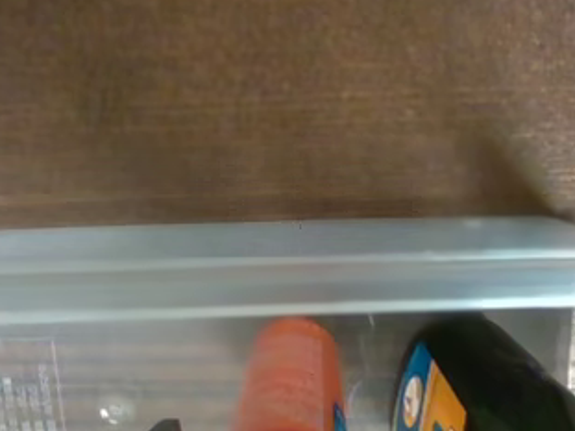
Q: Give an estimate of the distance between pixel (403, 211) and pixel (61, 104). Use metres.
A: 0.106 m.
Q: Would pixel (61, 104) be more than 0.12 m from the camera in this shot? True or false?
A: True.
Q: I need the actual distance from pixel (383, 428) to pixel (459, 328), not the on-screen one. Use metres.
A: 0.048 m.
Q: Find the distance between pixel (87, 167) and the camera. Use metres.
A: 0.181 m.
